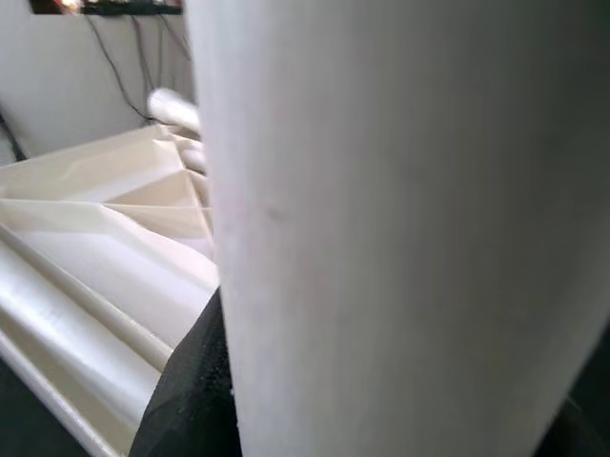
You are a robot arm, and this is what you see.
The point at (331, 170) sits 5 centimeters from the camera.
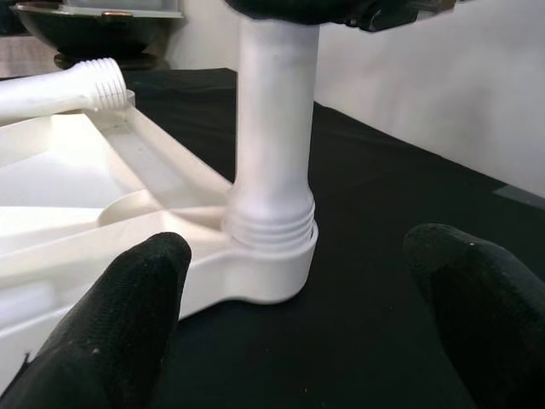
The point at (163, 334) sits 8 centimeters from the camera.
